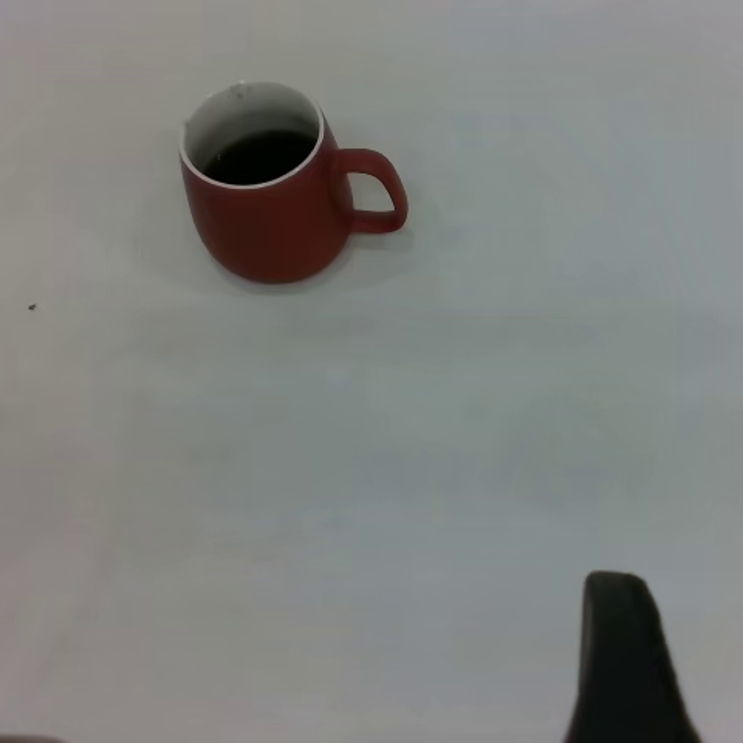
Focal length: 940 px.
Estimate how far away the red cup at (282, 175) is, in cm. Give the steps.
True size ~ 11.5 cm
Opposite edges: (232, 86), (331, 263)
Apparent size = sqrt((331 - 232)**2 + (263 - 86)**2) = 203 px
Depth = focal length * true size / apparent size = 940 * 11.5 / 203 = 53.3 cm
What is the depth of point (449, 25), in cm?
68.4
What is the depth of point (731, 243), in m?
0.59
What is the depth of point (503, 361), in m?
0.55
